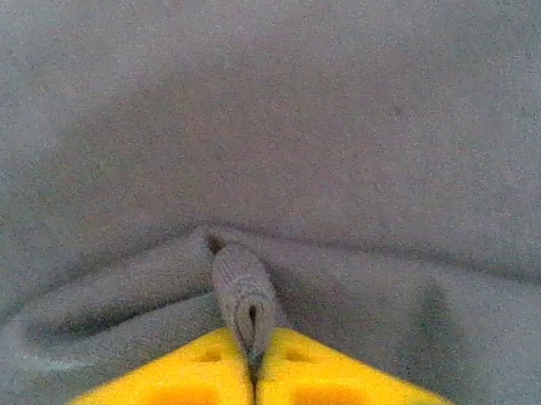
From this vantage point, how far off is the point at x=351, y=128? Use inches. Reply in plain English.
Looks like 4.5 inches.
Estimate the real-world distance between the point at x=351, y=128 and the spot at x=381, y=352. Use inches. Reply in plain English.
That's roughly 2.2 inches.
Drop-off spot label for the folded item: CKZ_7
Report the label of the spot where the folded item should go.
CKZ_7
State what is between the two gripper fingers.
A pinched fold of the greyish cloth is between the two fingers.
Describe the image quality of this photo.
Dim, grainy and slightly blurry.
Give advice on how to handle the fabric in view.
Keep a firm hold on the pinched fold and lift slowly so the cloth doesn't slip or snag.
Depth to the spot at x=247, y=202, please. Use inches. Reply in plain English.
Estimated at 4.5 inches.
